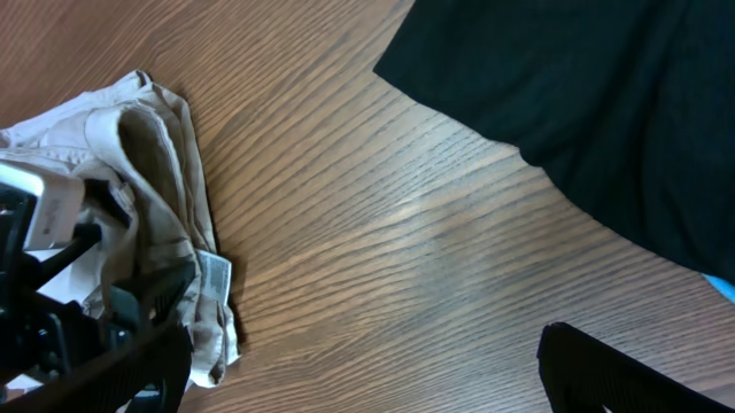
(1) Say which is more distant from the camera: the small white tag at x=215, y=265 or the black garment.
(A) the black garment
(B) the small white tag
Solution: B
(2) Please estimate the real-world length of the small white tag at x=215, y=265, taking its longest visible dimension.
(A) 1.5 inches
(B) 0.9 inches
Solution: A
